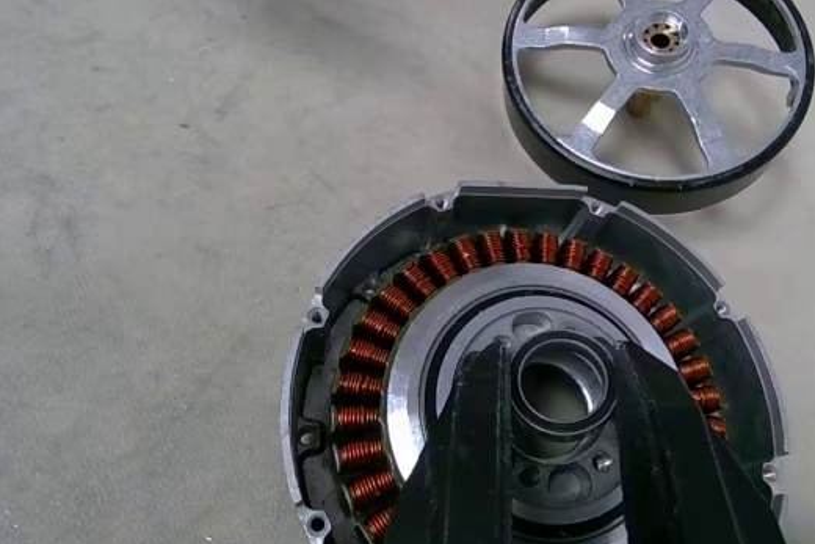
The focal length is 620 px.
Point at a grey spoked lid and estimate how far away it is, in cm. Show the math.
Pixel: (659, 46)
Opposite edges: (504, 32), (805, 108)
Apparent size = sqrt((805 - 504)**2 + (108 - 32)**2) = 310 px
Actual size ~ 7.7 cm
Distance from the camera = focal length * actual size / apparent size = 620 * 7.7 / 310 = 15.4 cm
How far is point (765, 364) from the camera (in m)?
0.119
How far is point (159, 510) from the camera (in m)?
0.108
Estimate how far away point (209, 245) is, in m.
0.131
